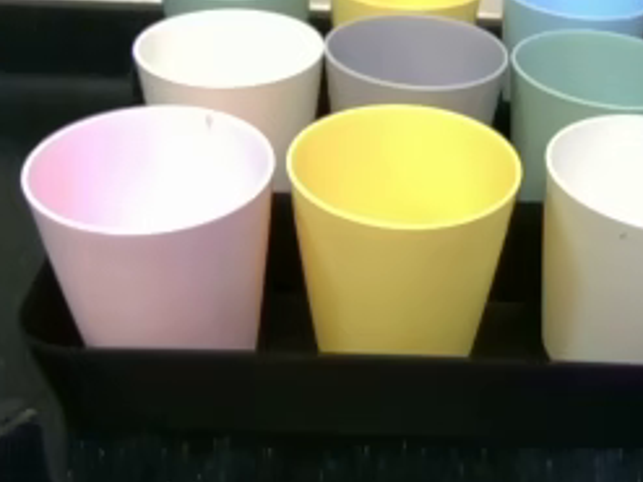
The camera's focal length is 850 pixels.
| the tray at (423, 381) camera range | 276 mm. |
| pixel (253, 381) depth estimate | 281 mm. |
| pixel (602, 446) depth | 293 mm. |
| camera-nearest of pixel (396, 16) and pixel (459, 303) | Pixel (459, 303). |
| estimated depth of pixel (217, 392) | 285 mm. |
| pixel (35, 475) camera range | 101 mm. |
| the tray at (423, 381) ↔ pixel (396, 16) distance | 189 mm. |
